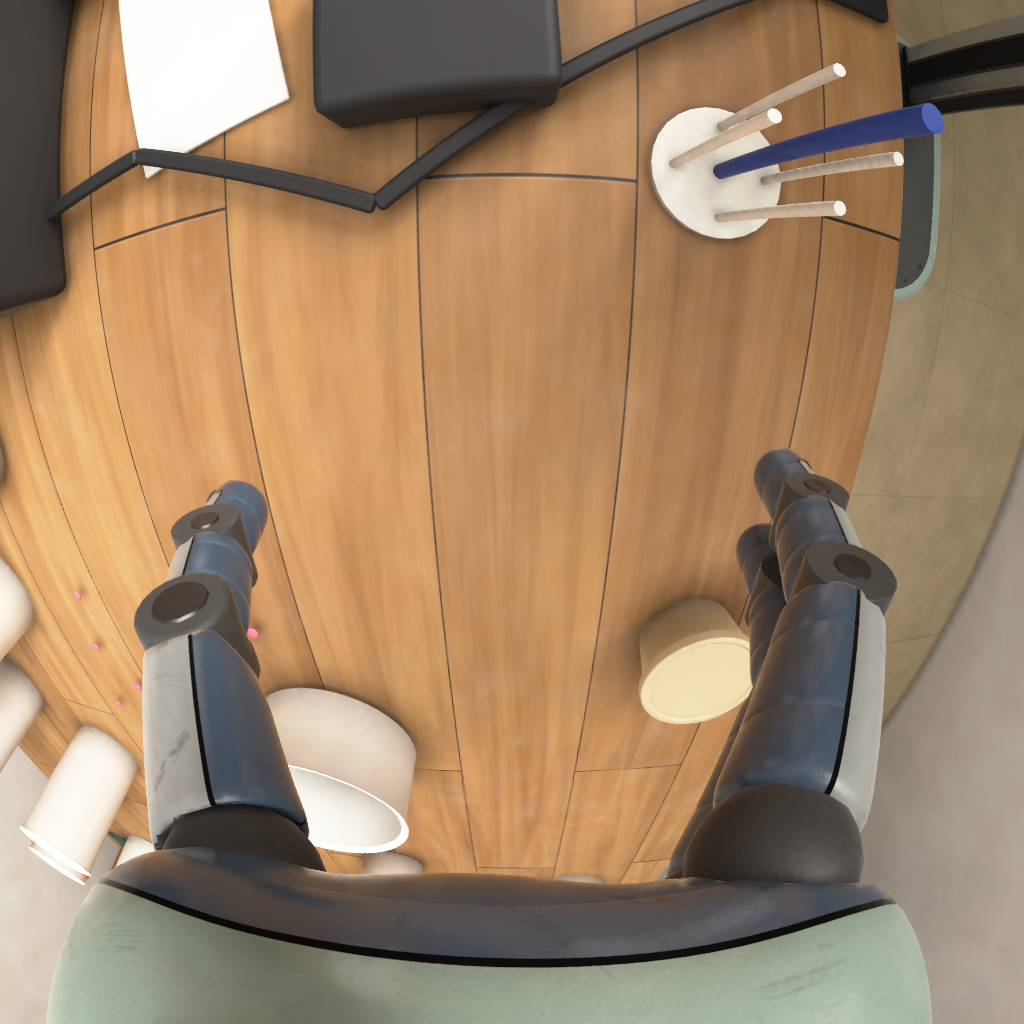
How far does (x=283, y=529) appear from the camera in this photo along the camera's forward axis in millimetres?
365

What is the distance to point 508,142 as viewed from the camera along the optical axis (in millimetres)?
236

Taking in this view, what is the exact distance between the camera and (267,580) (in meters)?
0.391

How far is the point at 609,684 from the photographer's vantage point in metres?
0.446

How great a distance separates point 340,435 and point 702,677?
32.5cm

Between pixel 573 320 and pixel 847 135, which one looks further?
pixel 573 320

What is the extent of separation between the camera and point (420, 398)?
0.315m

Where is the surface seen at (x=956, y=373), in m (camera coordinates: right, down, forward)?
(1.221, -0.380, 0.957)

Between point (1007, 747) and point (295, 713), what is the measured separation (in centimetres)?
207.9

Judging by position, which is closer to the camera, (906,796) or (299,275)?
(299,275)

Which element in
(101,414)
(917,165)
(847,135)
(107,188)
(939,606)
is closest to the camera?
(847,135)

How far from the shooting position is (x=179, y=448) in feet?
1.084

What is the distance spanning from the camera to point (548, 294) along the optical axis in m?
0.282

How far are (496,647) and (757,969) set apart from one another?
411 millimetres

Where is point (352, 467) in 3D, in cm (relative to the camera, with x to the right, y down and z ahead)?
(-11.2, -3.1, 33.9)

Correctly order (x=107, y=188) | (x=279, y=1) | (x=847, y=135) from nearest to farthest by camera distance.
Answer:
(x=847, y=135), (x=279, y=1), (x=107, y=188)

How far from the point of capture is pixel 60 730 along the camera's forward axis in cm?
58.6

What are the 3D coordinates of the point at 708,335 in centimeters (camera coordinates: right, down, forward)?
(12.6, -11.3, 29.1)

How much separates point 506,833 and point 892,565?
1.407 m

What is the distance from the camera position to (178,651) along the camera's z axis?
64mm

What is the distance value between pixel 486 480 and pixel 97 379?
0.333 m

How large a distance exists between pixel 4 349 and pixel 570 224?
19.94 inches

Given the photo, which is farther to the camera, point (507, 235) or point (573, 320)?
point (573, 320)
